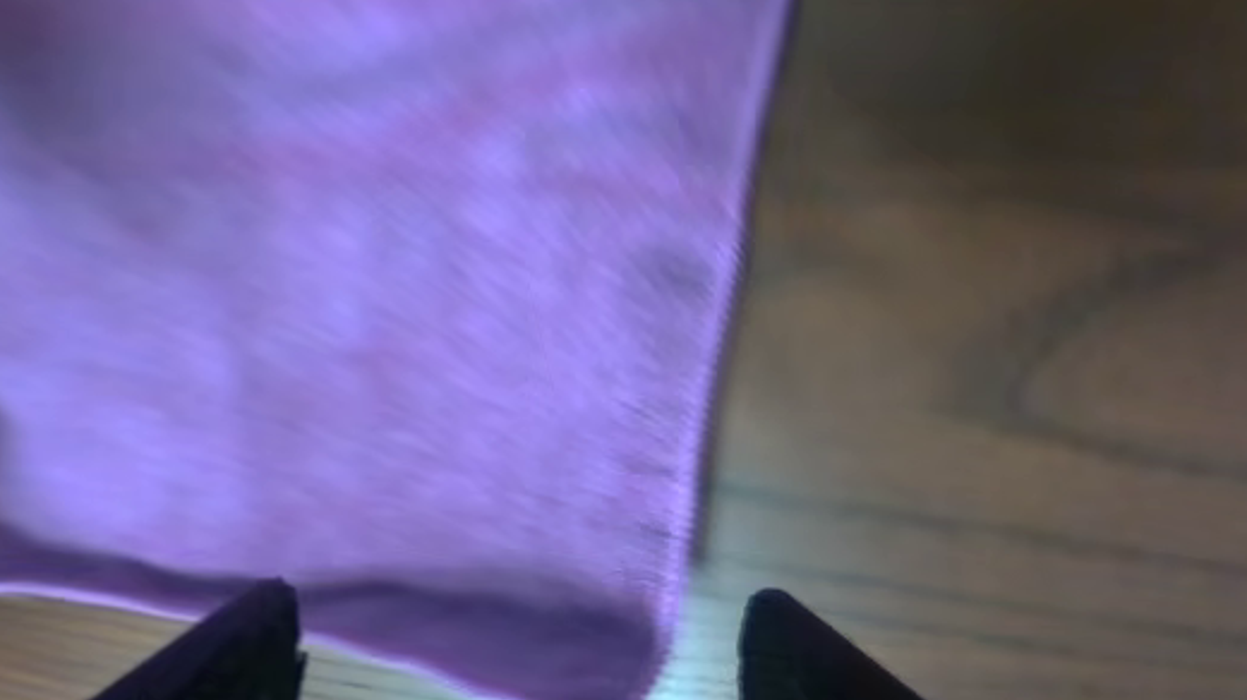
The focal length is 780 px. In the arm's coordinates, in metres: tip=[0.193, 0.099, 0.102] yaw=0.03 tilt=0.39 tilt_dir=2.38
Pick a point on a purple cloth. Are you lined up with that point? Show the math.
Purple cloth: at (303, 183)
Going straight down, the gripper lands at: (644, 433)
Error right in the picture ≈ -0.099 m
Error up in the picture ≈ 0.066 m
Picture right, in the arm's axes = (cos(yaw), sin(yaw)) = (cos(0.03), sin(0.03)) = (1.000, 0.030)
Picture up, in the arm's axes = (-sin(yaw), cos(yaw)) = (-0.030, 1.000)
Move = error right × picture right + error up × picture up = -0.099 × (1.000, 0.030) + 0.066 × (-0.030, 1.000) = (-0.101, 0.063) m
Target = tip + move = (0.193, 0.099) + (-0.101, 0.063) = (0.092, 0.162) m
Length of the move = √((-0.101)² + 0.063²) = 0.119 m
Lined up (within 0.02 m)? 0.119 ≥ 0.02, so no
